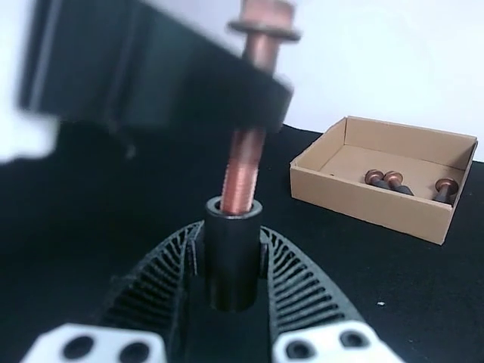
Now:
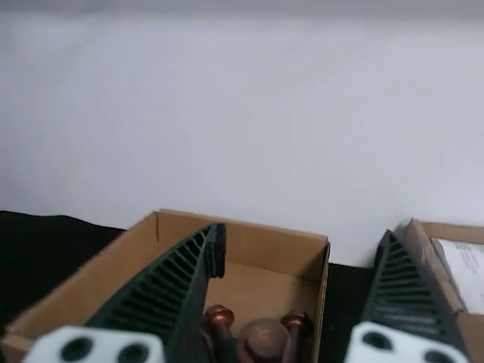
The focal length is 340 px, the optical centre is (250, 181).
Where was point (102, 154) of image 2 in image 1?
[305, 79]
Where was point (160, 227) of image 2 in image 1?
[347, 128]
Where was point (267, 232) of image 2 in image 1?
[427, 133]
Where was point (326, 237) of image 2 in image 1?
[475, 137]
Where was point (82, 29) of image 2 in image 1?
out of view
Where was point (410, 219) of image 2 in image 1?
out of view
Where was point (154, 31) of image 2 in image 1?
out of view
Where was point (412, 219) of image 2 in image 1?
out of view
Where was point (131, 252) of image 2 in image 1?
[333, 140]
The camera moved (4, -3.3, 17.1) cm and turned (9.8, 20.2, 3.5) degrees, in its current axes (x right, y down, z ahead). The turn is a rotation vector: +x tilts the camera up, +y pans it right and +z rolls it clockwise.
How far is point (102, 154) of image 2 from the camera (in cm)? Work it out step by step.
In image 1: (305, 79)
Lens distortion: small
Without the rotation = (305, 79) rotated by (-9.8, -20.2, -3.5) degrees = (179, 140)
Parallax in x = 179 - 102 = 77 px
Pixels from centre = 179 - 250 = -71 px
Depth = (focal length · move right - pixels from centre · move ahead) / parallax = (340 · 4 - (-71) · 17.1) / 77 = (1360 - (-1214.1)) / 77 = 2574.1 / 77 = 33.4 cm
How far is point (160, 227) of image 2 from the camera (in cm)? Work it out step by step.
In image 1: (347, 128)
Lens distortion: small
Without the rotation = (347, 128) rotated by (-9.8, -20.2, -3.5) degrees = (222, 186)
Parallax in x = 222 - 160 = 62 px
Pixels from centre = 222 - 250 = -28 px
Depth = (focal length · move right - pixels from centre · move ahead) / parallax = (340 · 4 - (-28) · 17.1) / 62 = (1360 - (-478.8)) / 62 = 1838.8 / 62 = 29.7 cm
